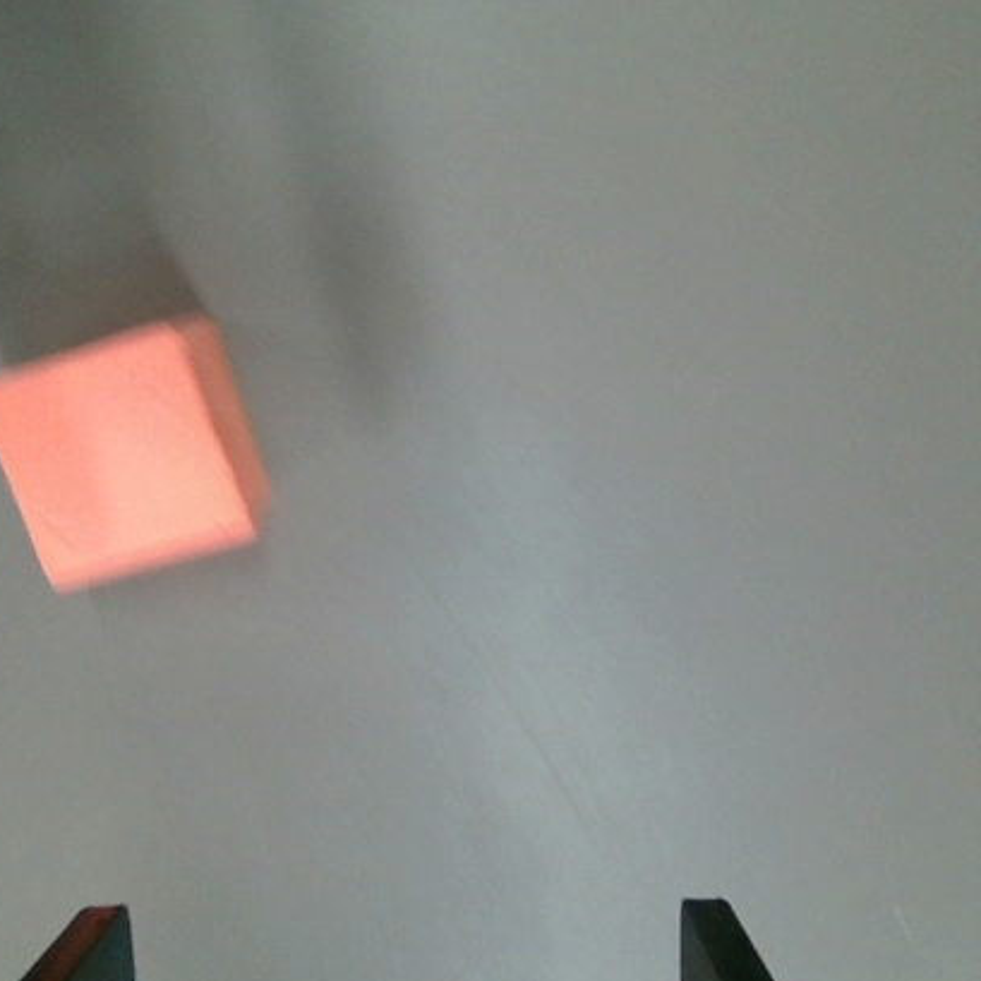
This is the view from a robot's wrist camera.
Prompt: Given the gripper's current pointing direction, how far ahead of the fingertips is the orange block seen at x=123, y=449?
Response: About 11 centimetres

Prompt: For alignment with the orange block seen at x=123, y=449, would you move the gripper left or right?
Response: Left

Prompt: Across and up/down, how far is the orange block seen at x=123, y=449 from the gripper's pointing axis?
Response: 9 centimetres to the left; 8 centimetres up

